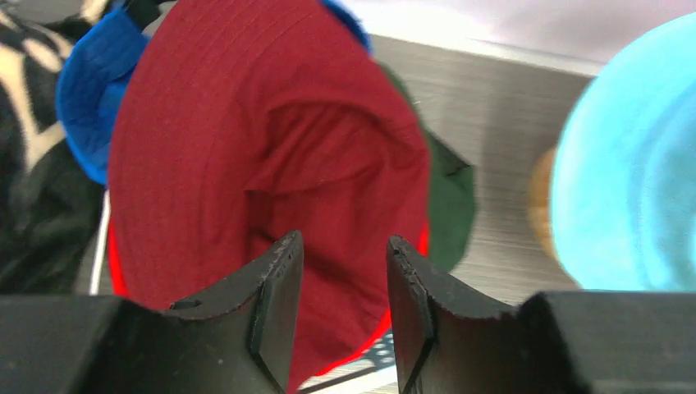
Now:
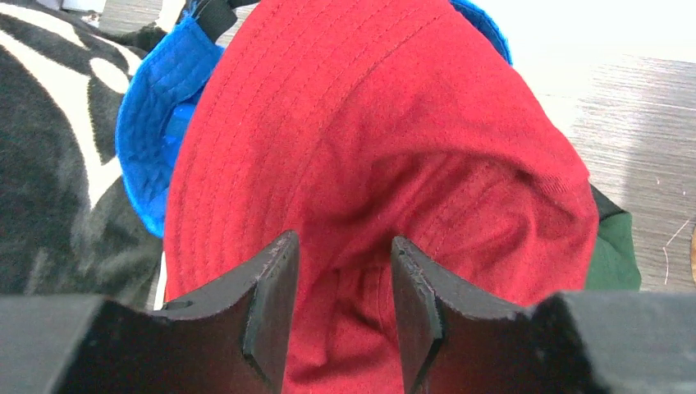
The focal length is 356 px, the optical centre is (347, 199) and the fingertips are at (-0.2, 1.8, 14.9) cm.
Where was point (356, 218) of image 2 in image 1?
[261, 156]
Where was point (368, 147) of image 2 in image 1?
[266, 102]
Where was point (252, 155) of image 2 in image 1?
[180, 110]
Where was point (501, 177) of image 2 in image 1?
[363, 124]
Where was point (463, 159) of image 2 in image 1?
[335, 110]
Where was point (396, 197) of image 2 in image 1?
[288, 138]
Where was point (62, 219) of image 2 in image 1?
[2, 180]
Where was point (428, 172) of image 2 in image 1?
[310, 119]
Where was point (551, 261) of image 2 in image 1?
[403, 184]
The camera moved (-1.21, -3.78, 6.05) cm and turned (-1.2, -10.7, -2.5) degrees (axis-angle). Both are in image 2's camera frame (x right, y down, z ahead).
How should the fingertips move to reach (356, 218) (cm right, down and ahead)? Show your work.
Same point in image 1: (261, 156)
Lens distortion: small
With the camera's turn undone = (261, 156) rotated by (1.2, 10.7, 2.5) degrees = (331, 147)
Parallax in y = 147 - 218 = -71 px
Pixels from centre = 147 - 199 = -52 px
Depth = (focal length * move down - pixels from centre * move ahead) / parallax = (356 * (-3.78) - (-52) * 6.05) / (-71) = (-1345.68 - (-314.6)) / (-71) = -1031.08 / (-71) = 14.5 cm
Right of the camera = (x - centre x) * depth / focal length = (356 - 347) * 14.5 / 356 = 0.4 cm
Down from the camera = (y - centre y) * depth / focal length = (218 - 199) * 14.5 / 356 = 0.8 cm
Offset = (right, down, depth) - fingertips = (0.4, 0.8, 14.5) - (-0.2, 1.8, 14.9) = (0.6, -1.0, -0.4) cm
Would the fingertips close on that exact spot? maybe
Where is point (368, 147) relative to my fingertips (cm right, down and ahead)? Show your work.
Same point in image 1: (266, 102)
Lens distortion: small
With the camera's turn undone = (266, 102) rotated by (1.2, 10.7, 2.5) degrees = (338, 94)
Parallax in y = 94 - 147 = -53 px
Pixels from centre = 94 - 199 = -105 px
Depth = (focal length * move down - pixels from centre * move ahead) / parallax = (356 * (-3.78) - (-105) * 6.05) / (-53) = (-1345.68 - (-635.25)) / (-53) = -710.43 / (-53) = 13.4 cm
Right of the camera = (x - centre x) * depth / focal length = (368 - 347) * 13.4 / 356 = 0.8 cm
Down from the camera = (y - centre y) * depth / focal length = (147 - 199) * 13.4 / 356 = -2.0 cm
Offset = (right, down, depth) - fingertips = (0.8, -2.0, 13.4) - (-0.2, 1.8, 14.9) = (1.0, -3.8, -1.5) cm
Would the fingertips close on that exact spot? no
